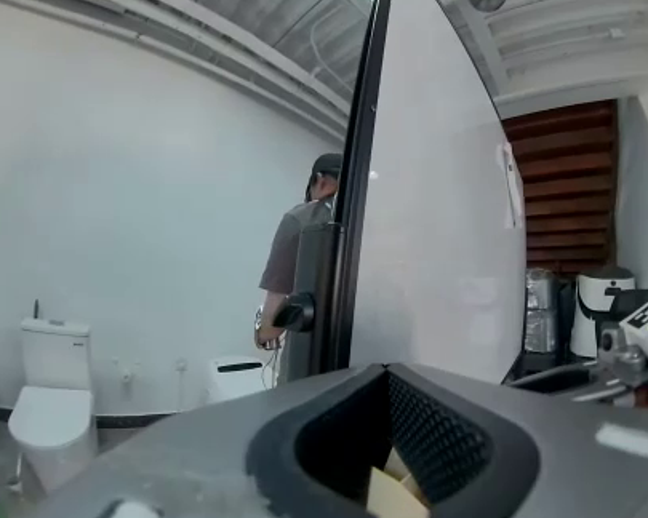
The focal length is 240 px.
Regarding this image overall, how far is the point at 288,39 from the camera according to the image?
1.60 metres

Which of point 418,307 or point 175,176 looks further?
point 175,176

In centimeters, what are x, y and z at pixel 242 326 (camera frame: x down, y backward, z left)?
(55.2, -196.3, 67.0)

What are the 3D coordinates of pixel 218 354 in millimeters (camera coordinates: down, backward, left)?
(732, -1815, 828)

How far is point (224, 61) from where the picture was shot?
1.67m

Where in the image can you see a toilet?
(52, 387)

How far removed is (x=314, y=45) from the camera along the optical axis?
1629 millimetres

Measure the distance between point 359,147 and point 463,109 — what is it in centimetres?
33.0

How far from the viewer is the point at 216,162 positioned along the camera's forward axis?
6.108ft

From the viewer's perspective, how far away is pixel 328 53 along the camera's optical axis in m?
1.68

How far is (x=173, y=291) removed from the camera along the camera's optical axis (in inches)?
65.93

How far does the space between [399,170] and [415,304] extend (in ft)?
0.43

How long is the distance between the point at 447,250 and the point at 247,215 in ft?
6.44

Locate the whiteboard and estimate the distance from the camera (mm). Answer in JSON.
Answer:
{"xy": [440, 224], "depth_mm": 264}

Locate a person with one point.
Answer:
(288,259)

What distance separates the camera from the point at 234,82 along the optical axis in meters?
1.87

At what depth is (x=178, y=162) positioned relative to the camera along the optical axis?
168.4 cm

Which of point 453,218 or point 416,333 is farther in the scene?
point 453,218

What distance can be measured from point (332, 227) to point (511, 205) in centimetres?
75.9

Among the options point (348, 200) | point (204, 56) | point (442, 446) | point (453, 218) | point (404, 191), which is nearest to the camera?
point (442, 446)
